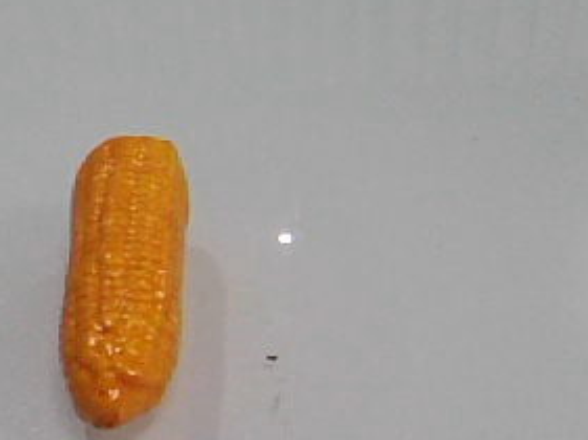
(1) How wide does the corn at 130,191 measure, in cm?
Solution: approx. 3.7 cm
(2) What is the distance between the camera and the corn at 130,191, in cm?
Solution: approx. 36.2 cm
